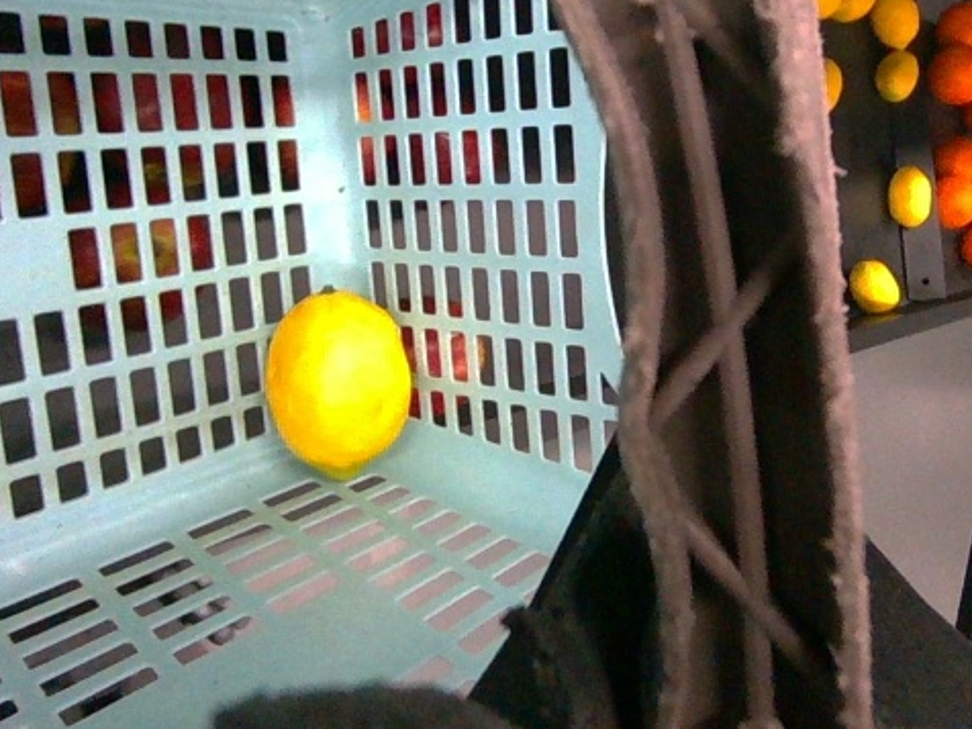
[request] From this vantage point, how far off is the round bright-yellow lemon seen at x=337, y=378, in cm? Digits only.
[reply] 27.0
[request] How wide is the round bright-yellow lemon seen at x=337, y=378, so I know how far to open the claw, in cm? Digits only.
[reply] 5.9
